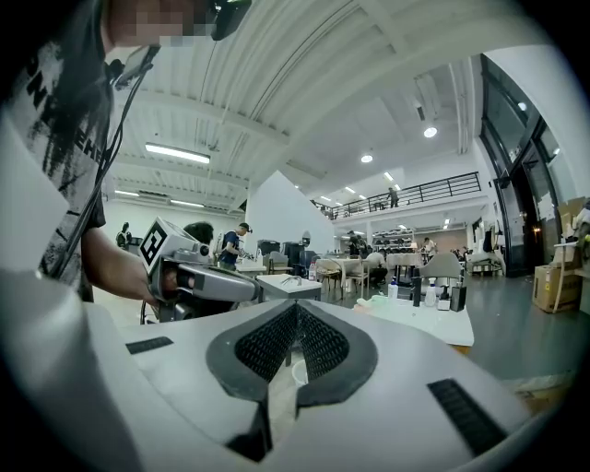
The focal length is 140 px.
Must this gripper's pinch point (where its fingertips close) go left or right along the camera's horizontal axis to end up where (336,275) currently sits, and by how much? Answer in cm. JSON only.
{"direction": "right", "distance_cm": 70.5}

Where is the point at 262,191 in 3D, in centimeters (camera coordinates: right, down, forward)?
(-94.9, -111.8, 372.9)

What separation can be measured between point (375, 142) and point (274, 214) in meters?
5.16

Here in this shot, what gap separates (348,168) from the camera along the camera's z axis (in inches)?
266.83

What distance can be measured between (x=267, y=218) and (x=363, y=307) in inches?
132.64

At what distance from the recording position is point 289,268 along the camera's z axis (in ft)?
9.61

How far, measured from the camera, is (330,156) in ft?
20.02

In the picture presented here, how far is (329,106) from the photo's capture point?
124.3cm

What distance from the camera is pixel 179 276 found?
0.12 metres

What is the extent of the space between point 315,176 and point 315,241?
14.643 ft

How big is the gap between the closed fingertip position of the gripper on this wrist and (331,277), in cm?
252.0

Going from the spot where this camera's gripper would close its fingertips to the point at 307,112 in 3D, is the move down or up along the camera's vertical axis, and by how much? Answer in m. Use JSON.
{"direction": "up", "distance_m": 1.625}

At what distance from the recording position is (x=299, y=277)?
1484mm

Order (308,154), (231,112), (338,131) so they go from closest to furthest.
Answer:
1. (231,112)
2. (338,131)
3. (308,154)

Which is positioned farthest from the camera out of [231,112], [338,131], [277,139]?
[338,131]

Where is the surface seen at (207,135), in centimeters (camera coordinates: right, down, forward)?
(-146.1, -157.8, 181.3)

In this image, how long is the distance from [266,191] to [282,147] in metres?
1.95

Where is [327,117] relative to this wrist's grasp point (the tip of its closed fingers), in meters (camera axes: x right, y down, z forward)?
(0.385, -1.444, 1.302)

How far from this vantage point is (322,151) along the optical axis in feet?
19.11

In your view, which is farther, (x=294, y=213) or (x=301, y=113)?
(x=294, y=213)

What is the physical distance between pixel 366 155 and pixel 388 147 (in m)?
1.14

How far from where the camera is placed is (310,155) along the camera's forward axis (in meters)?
6.15

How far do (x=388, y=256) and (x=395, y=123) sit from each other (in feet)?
15.72

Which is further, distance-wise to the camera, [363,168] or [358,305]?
[363,168]

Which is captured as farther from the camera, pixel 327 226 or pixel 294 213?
pixel 327 226

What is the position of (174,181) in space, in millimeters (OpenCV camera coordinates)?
(-3597, -1494, 3230)

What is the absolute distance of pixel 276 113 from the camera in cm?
155.0
